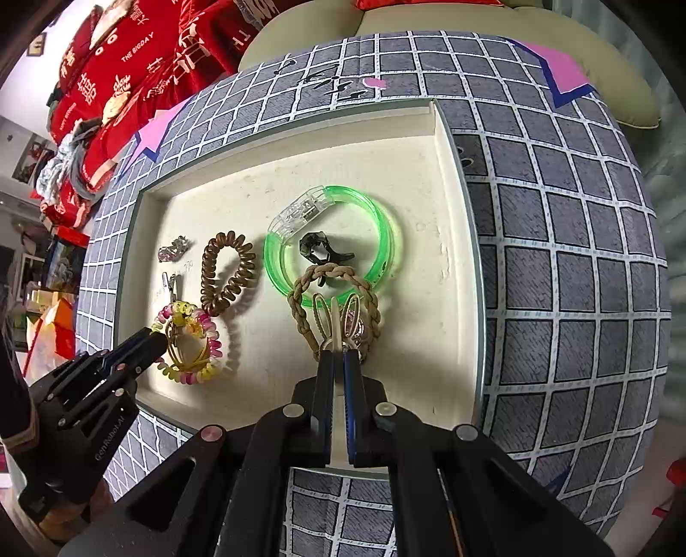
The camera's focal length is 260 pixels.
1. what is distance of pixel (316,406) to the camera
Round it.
approx. 0.08 meters
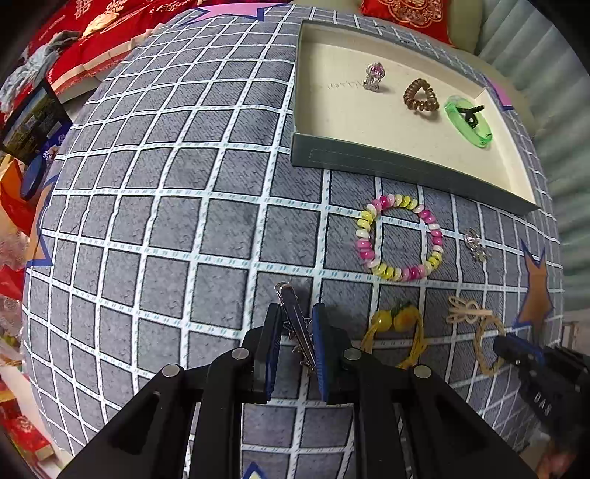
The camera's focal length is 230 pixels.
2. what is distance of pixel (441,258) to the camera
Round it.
approx. 0.15 meters
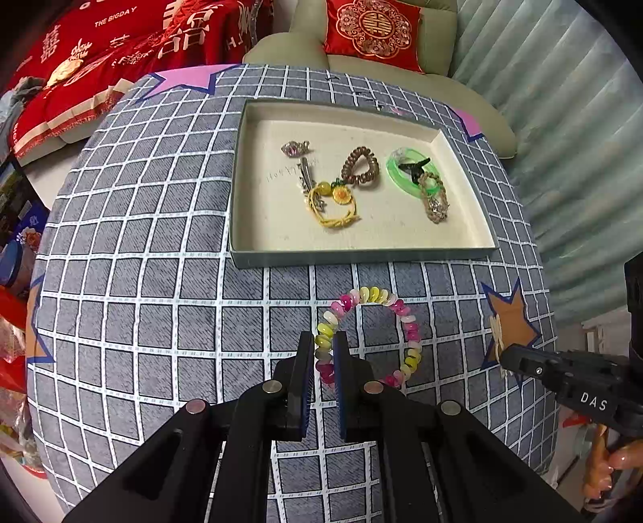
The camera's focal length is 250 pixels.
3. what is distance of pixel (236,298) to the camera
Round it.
approx. 0.19 meters
